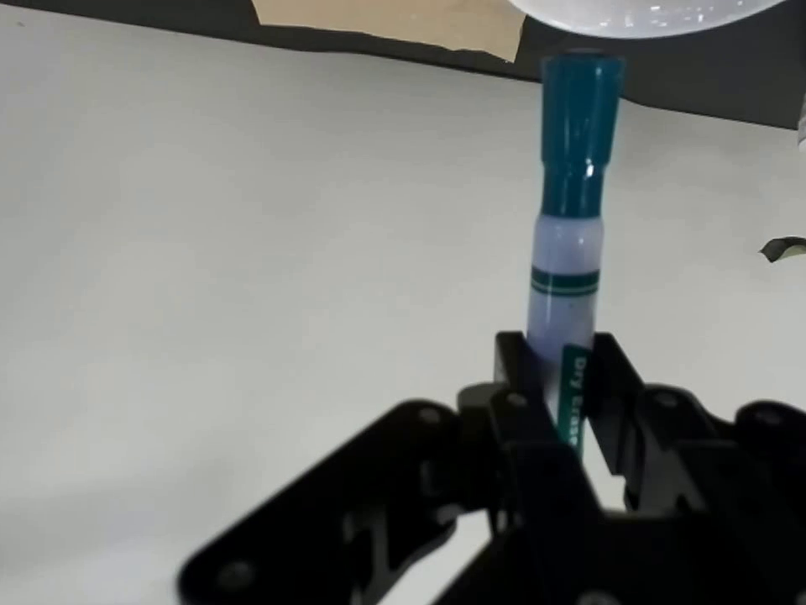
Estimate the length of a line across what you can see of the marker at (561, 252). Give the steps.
Actual size ≈ 1.6 cm
Edges: (533, 251), (600, 255)
Apparent size = √((600 - 533)² + (255 - 251)²) = 67 px
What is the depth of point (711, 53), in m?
0.415
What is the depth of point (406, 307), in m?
0.528
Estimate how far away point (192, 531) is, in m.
0.529
